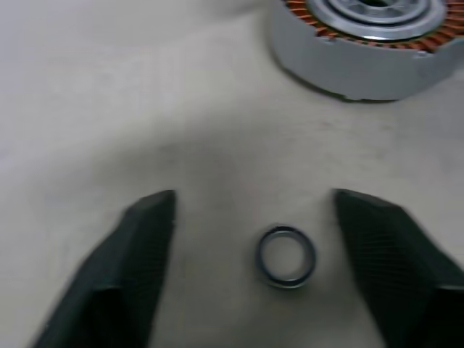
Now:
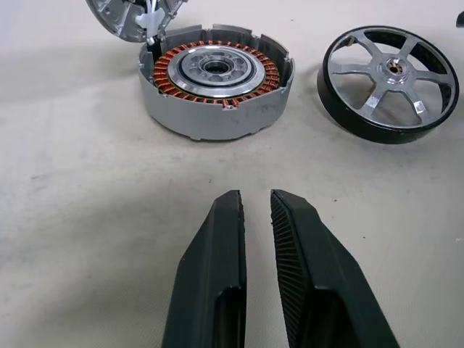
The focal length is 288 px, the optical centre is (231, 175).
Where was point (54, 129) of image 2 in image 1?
[164, 83]
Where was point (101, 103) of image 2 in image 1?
[213, 48]
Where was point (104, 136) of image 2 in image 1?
[229, 93]
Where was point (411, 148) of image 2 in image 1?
out of view
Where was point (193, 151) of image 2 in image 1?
[347, 115]
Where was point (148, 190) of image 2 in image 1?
[304, 168]
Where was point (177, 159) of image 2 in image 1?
[329, 125]
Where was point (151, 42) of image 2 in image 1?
out of view
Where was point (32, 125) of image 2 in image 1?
[138, 78]
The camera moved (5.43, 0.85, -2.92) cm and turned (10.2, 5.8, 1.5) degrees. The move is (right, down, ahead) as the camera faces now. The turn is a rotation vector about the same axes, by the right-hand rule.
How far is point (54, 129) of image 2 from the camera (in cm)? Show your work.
Same point in image 1: (164, 83)
Lens distortion: small
With the camera's turn undone = (164, 83) rotated by (-10.2, -5.8, -1.5) degrees = (134, 137)
Shift in x = 134 - 54 = 80 px
Pixels from centre = 134 - 231 = -97 px
Depth = (focal length * move right - pixels from centre * move ahead) / shift = (288 * 5.43 - (-97) * (-2.92)) / 80 = (1563.84 - 283.24) / 80 = 1280.6 / 80 = 16.0 cm
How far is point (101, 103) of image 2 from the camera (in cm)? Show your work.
Same point in image 1: (213, 48)
Lens distortion: small
With the camera's turn undone = (213, 48) rotated by (-10.2, -5.8, -1.5) degrees = (183, 105)
Shift in x = 183 - 101 = 82 px
Pixels from centre = 183 - 231 = -48 px
Depth = (focal length * move right - pixels from centre * move ahead) / shift = (288 * 5.43 - (-48) * (-2.92)) / 82 = (1563.84 - 140.16) / 82 = 1423.68 / 82 = 17.4 cm
